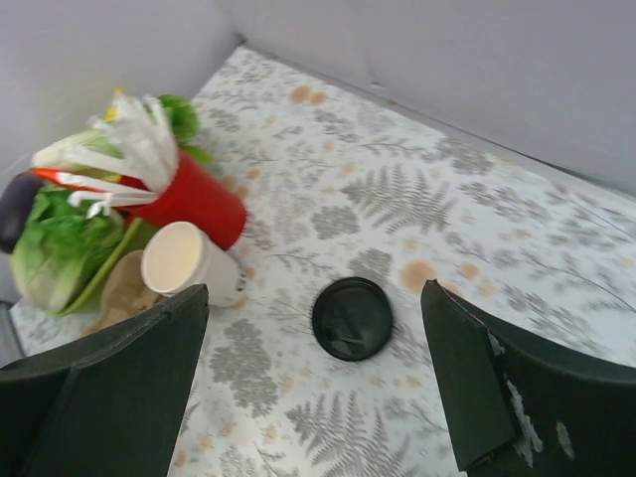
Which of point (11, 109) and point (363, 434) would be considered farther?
point (11, 109)

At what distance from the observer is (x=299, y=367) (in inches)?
18.76

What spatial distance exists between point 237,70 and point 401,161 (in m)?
0.432

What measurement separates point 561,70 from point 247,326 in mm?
453

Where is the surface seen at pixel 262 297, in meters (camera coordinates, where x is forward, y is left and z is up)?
(0.537, 0.076, -0.075)

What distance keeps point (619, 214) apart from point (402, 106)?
0.304 metres

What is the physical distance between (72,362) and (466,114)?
0.521 metres

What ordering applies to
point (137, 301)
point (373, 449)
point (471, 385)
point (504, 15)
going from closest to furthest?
1. point (471, 385)
2. point (504, 15)
3. point (373, 449)
4. point (137, 301)

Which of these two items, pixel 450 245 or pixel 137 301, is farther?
pixel 137 301

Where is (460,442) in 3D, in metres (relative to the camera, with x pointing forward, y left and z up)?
(0.110, -0.041, -0.057)

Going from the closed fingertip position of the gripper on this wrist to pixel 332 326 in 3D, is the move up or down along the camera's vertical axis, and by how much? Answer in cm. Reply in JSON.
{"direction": "down", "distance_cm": 7.6}

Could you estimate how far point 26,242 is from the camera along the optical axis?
0.509 metres

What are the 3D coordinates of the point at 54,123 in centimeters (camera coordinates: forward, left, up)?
(69.6, 47.7, 21.5)

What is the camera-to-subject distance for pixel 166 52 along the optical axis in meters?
0.761

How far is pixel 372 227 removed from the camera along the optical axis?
51.2 centimetres

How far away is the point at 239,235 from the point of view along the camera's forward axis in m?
0.594

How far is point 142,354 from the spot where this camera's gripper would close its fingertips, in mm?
69

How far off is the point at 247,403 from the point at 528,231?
1.278ft

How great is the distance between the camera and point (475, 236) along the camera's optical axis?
45.2 centimetres

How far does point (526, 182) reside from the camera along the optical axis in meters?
0.453

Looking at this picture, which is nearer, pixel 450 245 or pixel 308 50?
pixel 450 245

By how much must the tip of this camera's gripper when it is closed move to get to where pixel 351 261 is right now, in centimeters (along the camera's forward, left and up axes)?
(35.5, -4.4, -0.5)

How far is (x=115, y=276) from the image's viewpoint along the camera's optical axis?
22.34 inches

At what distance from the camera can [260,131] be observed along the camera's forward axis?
0.670m

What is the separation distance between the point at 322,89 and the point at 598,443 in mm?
658

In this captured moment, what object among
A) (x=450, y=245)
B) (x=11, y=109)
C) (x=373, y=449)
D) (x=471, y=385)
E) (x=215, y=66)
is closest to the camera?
(x=471, y=385)

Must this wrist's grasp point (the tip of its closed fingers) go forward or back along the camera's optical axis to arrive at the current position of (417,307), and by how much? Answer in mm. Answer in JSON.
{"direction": "forward", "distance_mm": 298}
